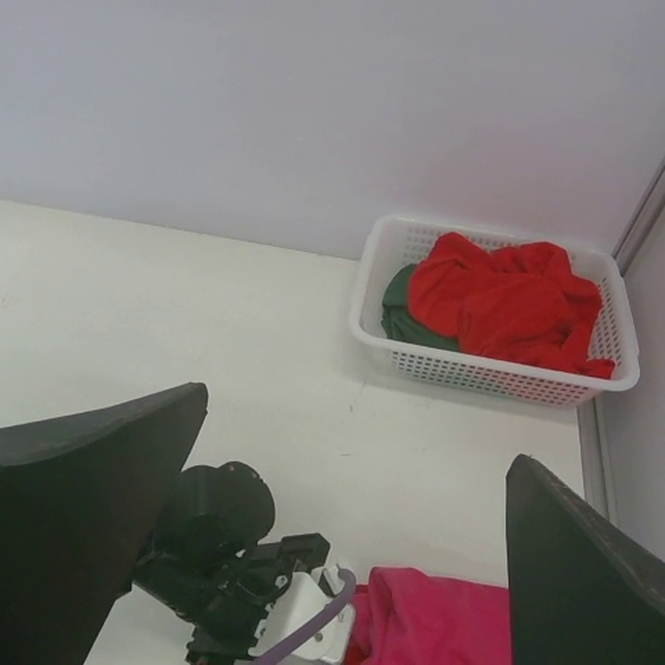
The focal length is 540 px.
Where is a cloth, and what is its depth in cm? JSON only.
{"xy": [513, 304], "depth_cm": 72.2}
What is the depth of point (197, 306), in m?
0.811
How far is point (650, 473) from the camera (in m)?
0.620
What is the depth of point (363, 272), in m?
0.778
